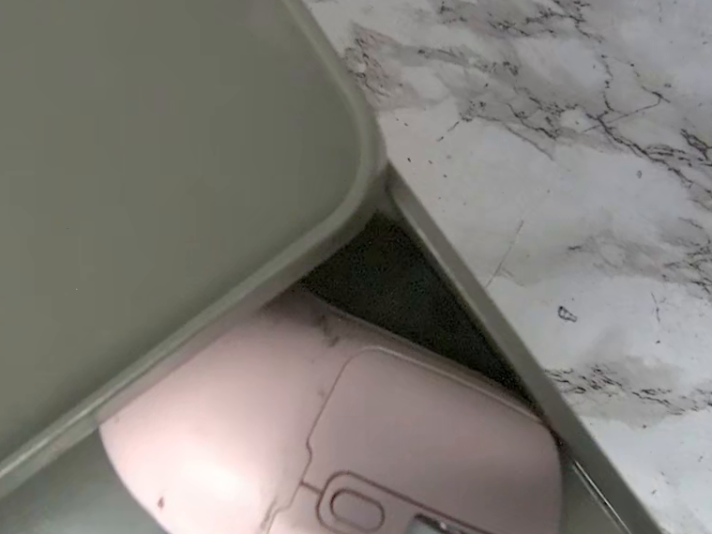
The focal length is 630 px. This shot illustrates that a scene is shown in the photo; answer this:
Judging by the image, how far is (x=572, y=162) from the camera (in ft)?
0.971

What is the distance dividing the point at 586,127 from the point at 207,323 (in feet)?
0.819

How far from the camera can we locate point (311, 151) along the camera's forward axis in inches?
3.74

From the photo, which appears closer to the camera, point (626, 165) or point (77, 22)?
point (77, 22)

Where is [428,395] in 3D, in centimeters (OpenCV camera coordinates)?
(1.4, 2.3, 12.2)

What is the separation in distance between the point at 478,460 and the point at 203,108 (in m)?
0.077

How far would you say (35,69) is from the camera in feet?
0.336

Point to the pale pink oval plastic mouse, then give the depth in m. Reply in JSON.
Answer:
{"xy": [343, 468], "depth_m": 0.116}

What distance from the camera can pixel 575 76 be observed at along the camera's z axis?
300mm

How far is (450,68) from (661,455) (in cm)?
19.1

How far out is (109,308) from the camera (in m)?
0.097

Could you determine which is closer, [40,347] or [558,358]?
[40,347]

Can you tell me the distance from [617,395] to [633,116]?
4.68 inches

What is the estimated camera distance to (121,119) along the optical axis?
10.0 centimetres

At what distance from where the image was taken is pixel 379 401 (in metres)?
0.119

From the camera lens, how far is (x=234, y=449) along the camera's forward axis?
0.115m

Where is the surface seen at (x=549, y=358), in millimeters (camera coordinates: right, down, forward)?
(87, 39, 287)

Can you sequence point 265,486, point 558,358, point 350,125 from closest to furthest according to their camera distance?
1. point 350,125
2. point 265,486
3. point 558,358
